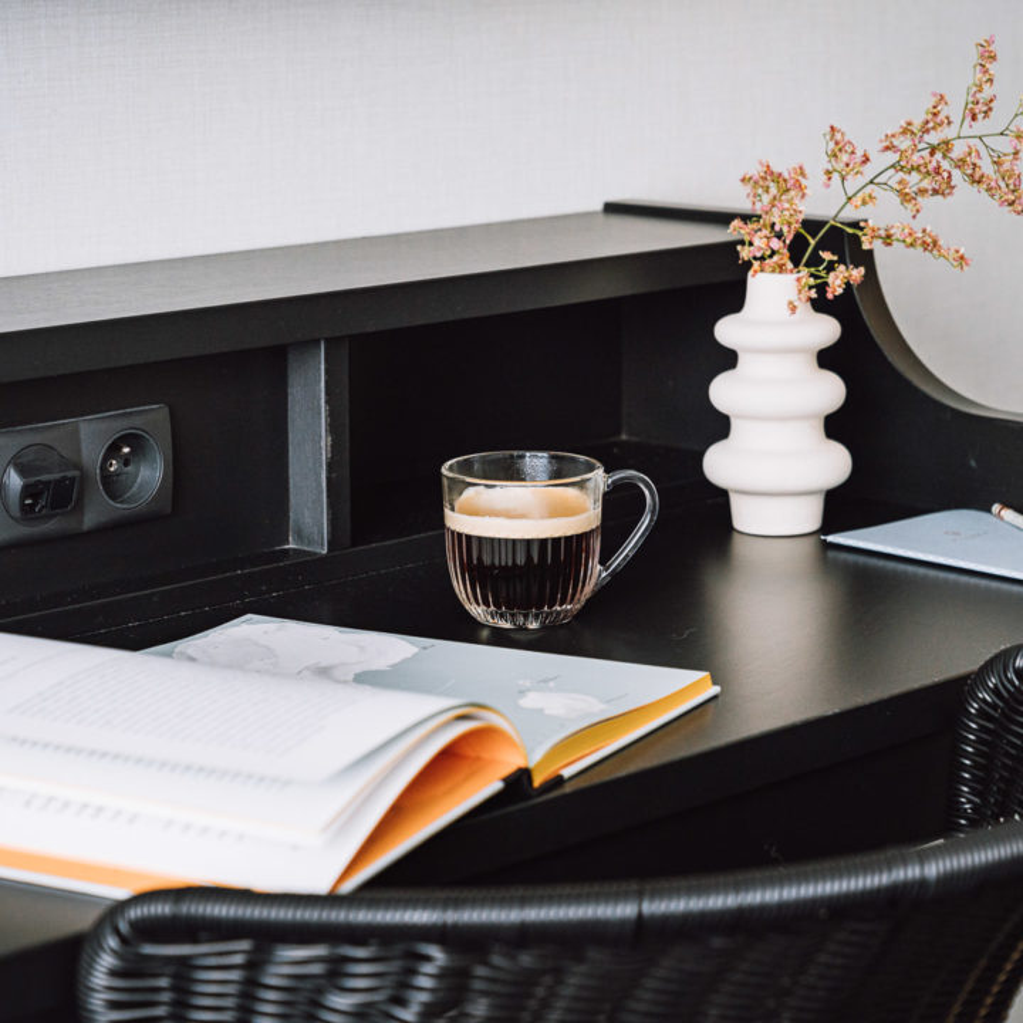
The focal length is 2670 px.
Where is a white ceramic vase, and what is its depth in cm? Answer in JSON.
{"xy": [777, 412], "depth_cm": 160.7}
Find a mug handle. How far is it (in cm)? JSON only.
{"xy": [640, 526], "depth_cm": 147.9}
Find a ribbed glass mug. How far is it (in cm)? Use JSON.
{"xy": [532, 533], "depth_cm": 139.1}
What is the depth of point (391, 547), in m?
1.532
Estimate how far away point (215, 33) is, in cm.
163.1
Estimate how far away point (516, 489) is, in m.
1.405
